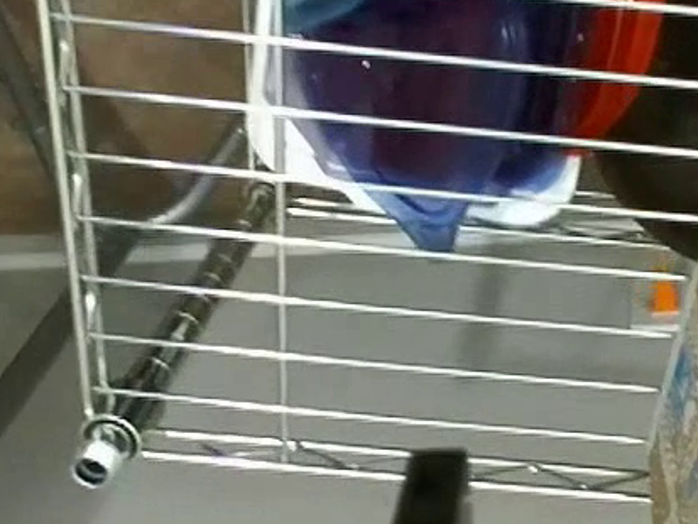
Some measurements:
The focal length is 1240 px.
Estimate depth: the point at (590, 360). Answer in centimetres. 127.3 centimetres
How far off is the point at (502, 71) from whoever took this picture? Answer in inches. 26.9 inches
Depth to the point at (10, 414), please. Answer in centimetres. 109.6 centimetres
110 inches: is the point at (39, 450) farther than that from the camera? No
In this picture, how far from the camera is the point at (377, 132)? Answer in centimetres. 72.1 centimetres
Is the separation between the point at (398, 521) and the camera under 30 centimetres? Yes
